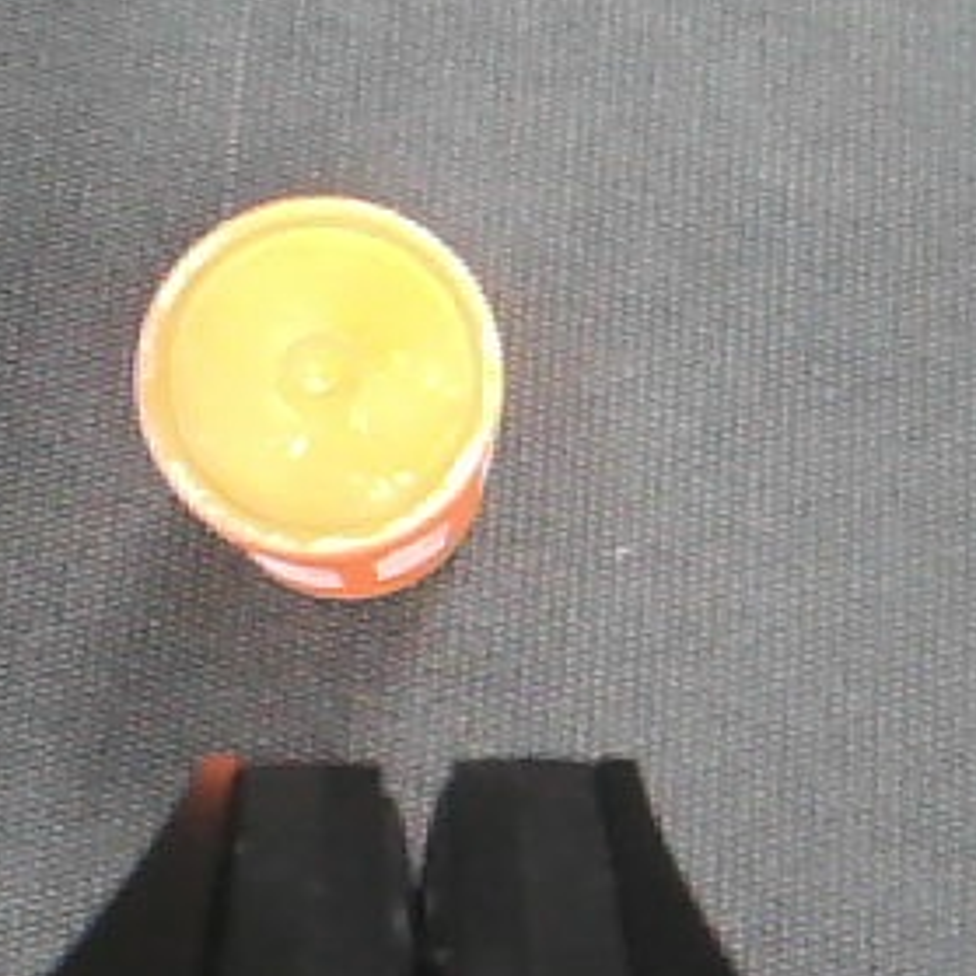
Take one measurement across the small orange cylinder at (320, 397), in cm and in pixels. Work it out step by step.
Actual span ≈ 4.6 cm
Endpoints: (138, 397), (501, 397)
Span in the image = 501 - 138 = 363 px
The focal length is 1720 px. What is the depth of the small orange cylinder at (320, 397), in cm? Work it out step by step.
Distance from the camera = focal length · actual span / span in the image = 1720 · 4.6 / 363 = 21.8 cm
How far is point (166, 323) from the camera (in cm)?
22.2
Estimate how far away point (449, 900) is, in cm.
9.7
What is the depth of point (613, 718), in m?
0.281
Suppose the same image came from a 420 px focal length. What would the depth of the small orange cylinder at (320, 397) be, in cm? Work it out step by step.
Distance from the camera = focal length · actual span / span in the image = 420 · 4.6 / 363 = 5.3 cm
